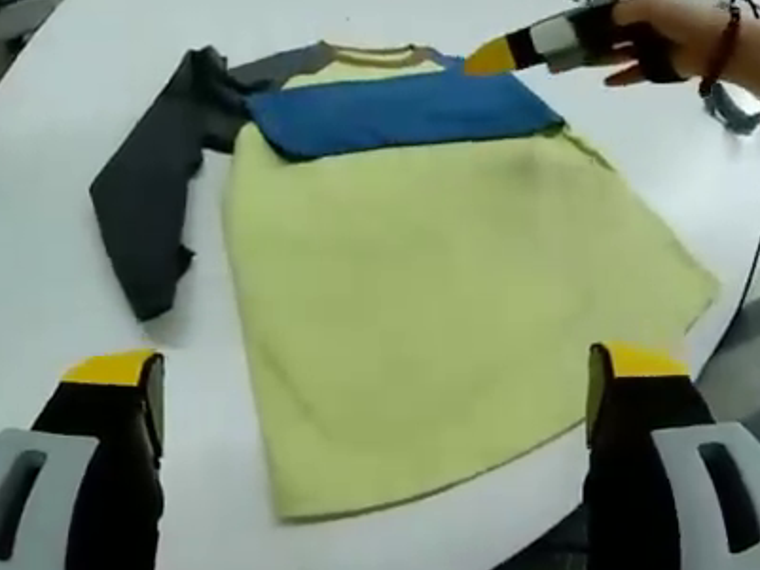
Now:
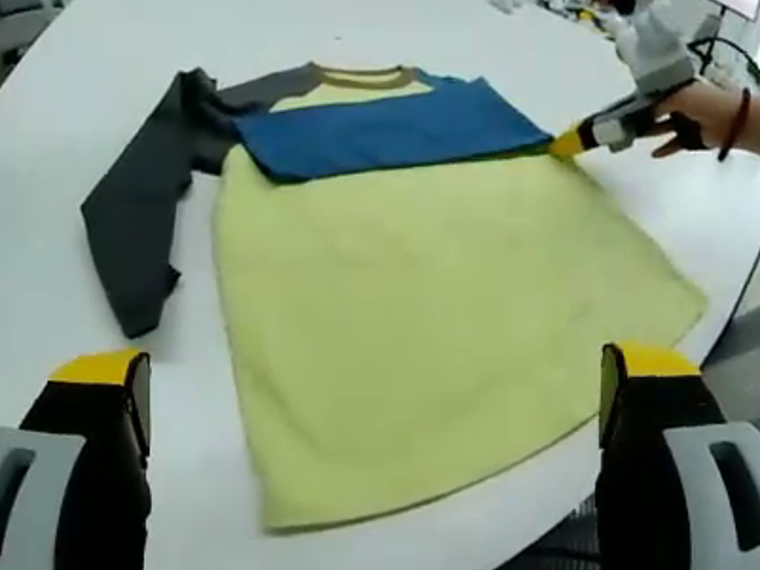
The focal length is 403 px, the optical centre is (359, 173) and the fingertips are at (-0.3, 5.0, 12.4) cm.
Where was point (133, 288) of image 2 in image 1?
[144, 268]
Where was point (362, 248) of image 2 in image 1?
[375, 227]
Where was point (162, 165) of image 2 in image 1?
[172, 144]
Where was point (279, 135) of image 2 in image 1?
[290, 113]
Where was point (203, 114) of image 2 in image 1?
[214, 92]
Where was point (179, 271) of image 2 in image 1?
[191, 251]
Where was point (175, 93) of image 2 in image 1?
[185, 71]
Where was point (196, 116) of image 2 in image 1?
[206, 94]
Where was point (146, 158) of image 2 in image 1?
[157, 136]
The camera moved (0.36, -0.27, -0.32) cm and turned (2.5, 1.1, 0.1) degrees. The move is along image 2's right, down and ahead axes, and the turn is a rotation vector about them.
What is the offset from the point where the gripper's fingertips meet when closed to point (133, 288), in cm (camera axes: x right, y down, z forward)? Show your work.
Match in image 1: (144, 268)
Lens distortion: too large to triangulate
Depth ~ 18.7 cm
Right of the camera ~ -12.2 cm
Down from the camera ~ 6.2 cm
Offset = (right, down, depth) - fingertips = (-12.2, 6.2, 18.7) - (-0.3, 5.0, 12.4) = (-11.9, 1.2, 6.3) cm
Would closing now pinch that exact spot? no
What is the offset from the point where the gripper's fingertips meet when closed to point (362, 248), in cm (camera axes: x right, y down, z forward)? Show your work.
Match in image 1: (375, 227)
Lens distortion: small
Corrected for the turn = (375, 227) rotated by (-2.5, -1.1, -0.1) degrees = (367, 245)
Shift in x = 367 - 362 = 5 px, too small to triangulate
Depth ~ 25.9 cm
Right of the camera = (x - centre x) * depth / focal length = (362 - 359) * 25.9 / 403 = 0.2 cm
Down from the camera = (y - centre y) * depth / focal length = (248 - 173) * 25.9 / 403 = 4.8 cm
Offset = (right, down, depth) - fingertips = (0.2, 4.8, 25.9) - (-0.3, 5.0, 12.4) = (0.5, -0.2, 13.5) cm
Would closing now pinch that exact spot? no
